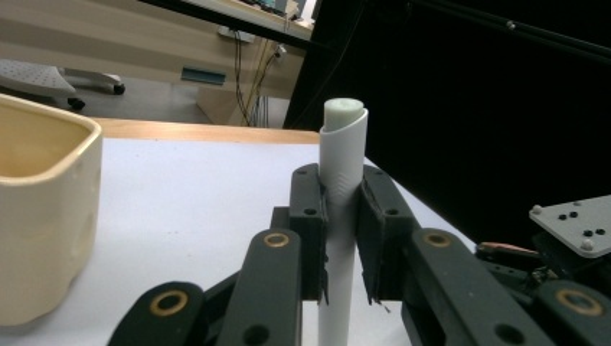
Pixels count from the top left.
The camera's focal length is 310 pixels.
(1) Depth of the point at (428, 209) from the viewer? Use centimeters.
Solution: approximately 54.8 cm
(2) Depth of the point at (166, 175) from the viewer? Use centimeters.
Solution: approximately 36.3 cm
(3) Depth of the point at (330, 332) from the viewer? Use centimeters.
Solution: approximately 11.4 cm
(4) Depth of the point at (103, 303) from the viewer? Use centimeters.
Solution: approximately 21.6 cm
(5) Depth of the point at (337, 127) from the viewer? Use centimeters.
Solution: approximately 9.1 cm
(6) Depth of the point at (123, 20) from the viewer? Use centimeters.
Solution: approximately 117.5 cm
